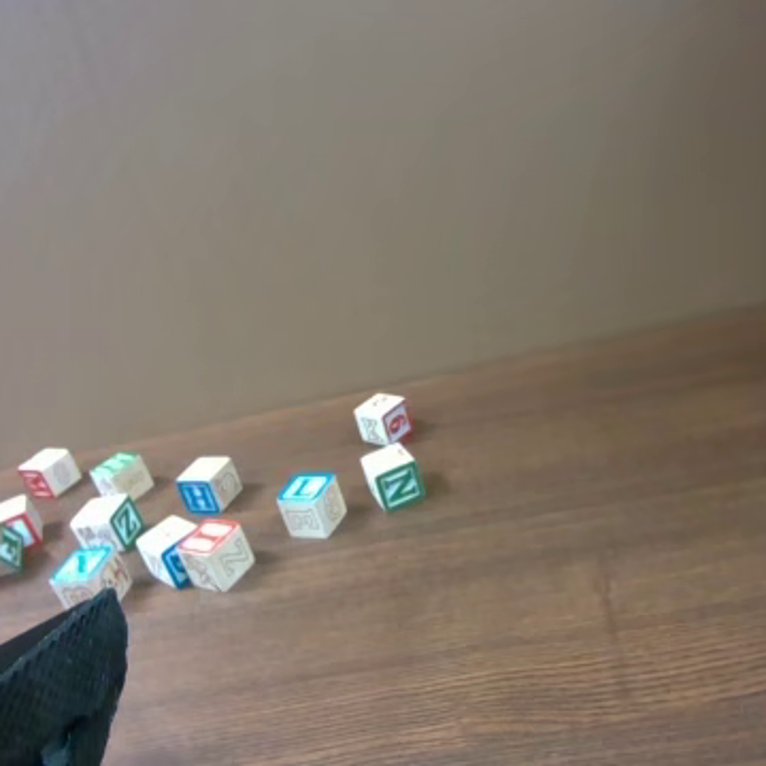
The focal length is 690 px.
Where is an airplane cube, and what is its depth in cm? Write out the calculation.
Location: (207, 481)
Edge pixels: (187, 505), (231, 462)
Apparent span = √((231 − 187)² + (505 − 462)²) = 62 px
Real span ≈ 4.3 cm
Distance = focal length × real span ÷ apparent span = 690 × 4.3 ÷ 62 = 47.9 cm
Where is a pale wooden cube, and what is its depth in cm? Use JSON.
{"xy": [90, 573], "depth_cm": 41.3}
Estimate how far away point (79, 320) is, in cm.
61.6
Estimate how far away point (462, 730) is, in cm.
29.5
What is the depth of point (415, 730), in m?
0.300
